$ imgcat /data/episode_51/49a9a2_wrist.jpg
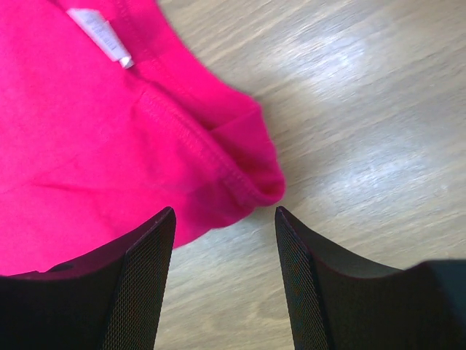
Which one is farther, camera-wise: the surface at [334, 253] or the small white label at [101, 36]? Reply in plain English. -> Of the surface at [334, 253] and the small white label at [101, 36], the one sitting further away is the small white label at [101, 36].
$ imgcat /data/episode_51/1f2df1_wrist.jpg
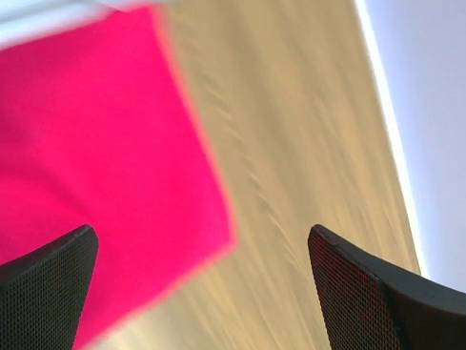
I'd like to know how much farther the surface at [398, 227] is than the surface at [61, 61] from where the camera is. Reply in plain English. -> The surface at [398, 227] sits deeper in the scene than the surface at [61, 61], by 41.6 centimeters.
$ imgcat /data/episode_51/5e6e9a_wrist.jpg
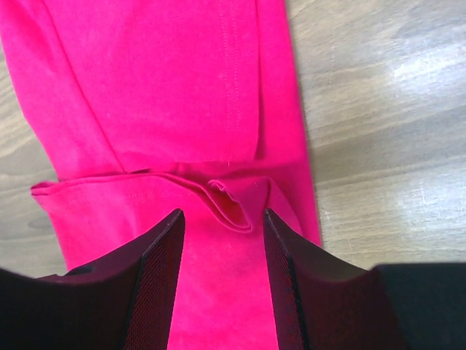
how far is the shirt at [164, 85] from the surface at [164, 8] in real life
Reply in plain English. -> The distance from the surface at [164, 8] to the shirt at [164, 85] is 5.1 centimeters.
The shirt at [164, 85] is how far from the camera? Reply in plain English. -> From where the picture was taken, the shirt at [164, 85] is about 21.1 centimeters away.
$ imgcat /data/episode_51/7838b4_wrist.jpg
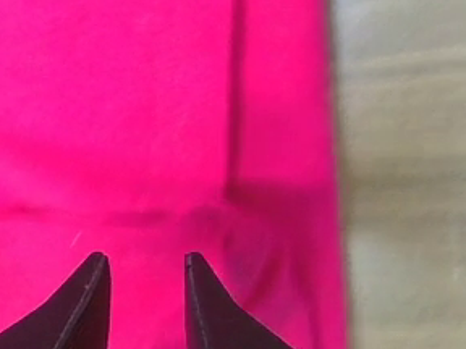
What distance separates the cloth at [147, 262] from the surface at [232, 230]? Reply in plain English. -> distance from the cloth at [147, 262] to the surface at [232, 230] is roughly 3.2 centimeters
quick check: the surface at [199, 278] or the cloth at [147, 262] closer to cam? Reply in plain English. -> Between the surface at [199, 278] and the cloth at [147, 262], the one more in the foreground is the surface at [199, 278].
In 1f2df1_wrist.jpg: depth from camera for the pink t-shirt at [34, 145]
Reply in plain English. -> Measured from the camera, the pink t-shirt at [34, 145] is 23.1 centimeters away.
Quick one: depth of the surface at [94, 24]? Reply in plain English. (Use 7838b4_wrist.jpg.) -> The camera sees the surface at [94, 24] at a depth of 18.3 centimeters.
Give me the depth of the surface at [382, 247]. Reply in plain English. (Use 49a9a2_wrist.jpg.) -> From where the picture was taken, the surface at [382, 247] is about 16.6 centimeters away.
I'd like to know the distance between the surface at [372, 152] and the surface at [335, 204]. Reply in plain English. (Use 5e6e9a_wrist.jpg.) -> The distance from the surface at [372, 152] to the surface at [335, 204] is 4.1 centimeters.
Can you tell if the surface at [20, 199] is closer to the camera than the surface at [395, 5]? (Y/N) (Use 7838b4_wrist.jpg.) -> N
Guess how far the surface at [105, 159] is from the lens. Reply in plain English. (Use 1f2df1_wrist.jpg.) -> The surface at [105, 159] is at a depth of 26.4 centimeters.
